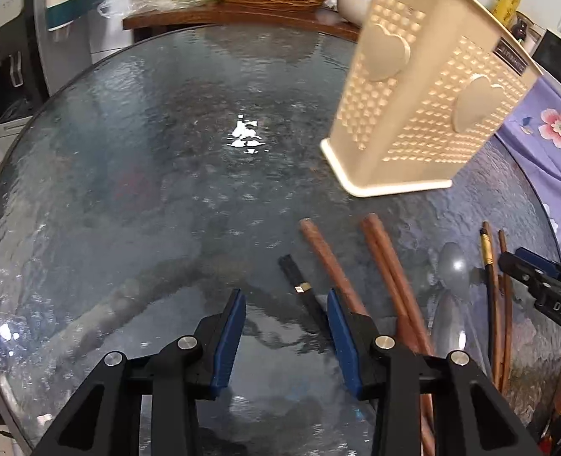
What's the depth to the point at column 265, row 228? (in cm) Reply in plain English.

Seen from the camera, the point at column 265, row 228 lies at a depth of 16 centimetres.

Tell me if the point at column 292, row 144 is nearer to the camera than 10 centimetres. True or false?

False

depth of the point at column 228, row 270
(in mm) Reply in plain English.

Seen from the camera, the point at column 228, row 270 lies at a depth of 141 millimetres.

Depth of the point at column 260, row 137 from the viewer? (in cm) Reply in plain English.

Seen from the camera, the point at column 260, row 137 lies at a depth of 21 centimetres.

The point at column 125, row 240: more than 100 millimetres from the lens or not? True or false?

True

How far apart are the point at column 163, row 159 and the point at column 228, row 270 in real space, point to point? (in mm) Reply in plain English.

The actual distance between the point at column 163, row 159 and the point at column 228, row 270 is close to 102 millimetres.

